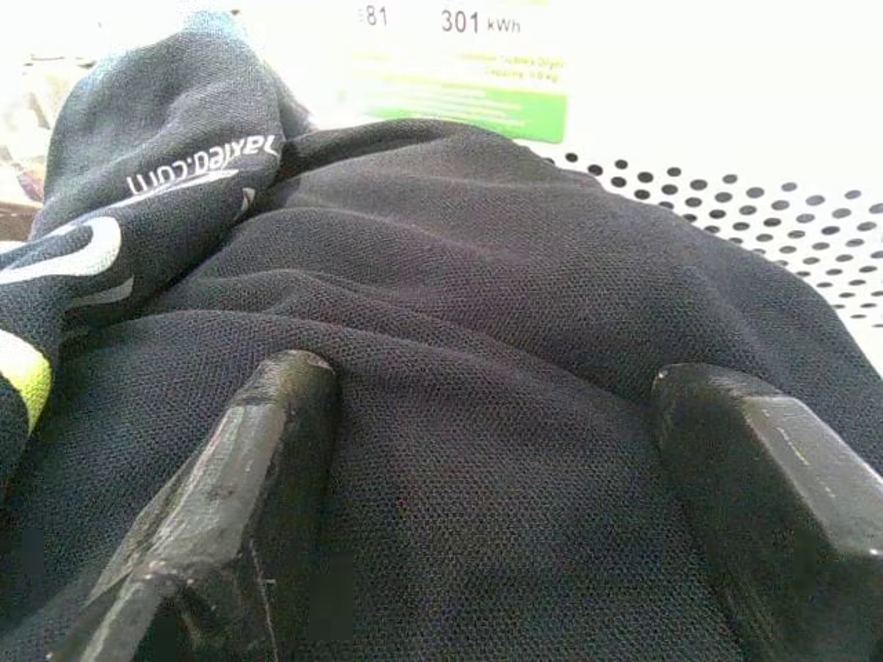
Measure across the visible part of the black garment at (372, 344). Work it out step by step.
Real size ≈ 14.6 cm
Opposite edges: (36, 344), (854, 344)
Size in the image = 854 - 36 = 818 px
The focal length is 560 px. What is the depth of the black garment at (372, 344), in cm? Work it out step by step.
Distance = focal length × real size / size in the image = 560 × 14.6 / 818 = 10.0 cm
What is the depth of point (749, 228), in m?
0.15
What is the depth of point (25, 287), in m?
0.09
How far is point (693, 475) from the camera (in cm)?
8.4
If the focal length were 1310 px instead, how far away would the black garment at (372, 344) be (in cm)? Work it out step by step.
Distance = focal length × real size / size in the image = 1310 × 14.6 / 818 = 23.4 cm
